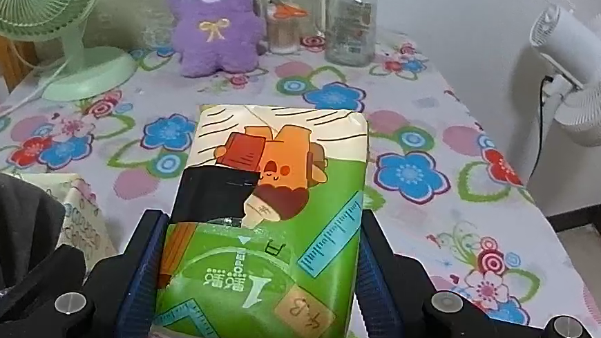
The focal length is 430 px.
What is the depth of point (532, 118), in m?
0.87
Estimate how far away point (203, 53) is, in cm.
62.6
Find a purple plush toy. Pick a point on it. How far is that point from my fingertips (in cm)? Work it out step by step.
Where the fingertips would meet: pixel (261, 230), depth ≈ 12.9 cm
Purple plush toy: pixel (217, 34), depth ≈ 61.8 cm
Ahead = object depth − fingertip depth = 61.8 − 12.9 = 48.9 cm
Right of the fingertips ≈ -6.0 cm
Down from the fingertips ≈ -15.2 cm
Total distance = √(ahead² + right² + down²) = √(48.9² + (-6.0)² + (-15.2)²) = 51.6 cm
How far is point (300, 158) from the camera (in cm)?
11.6
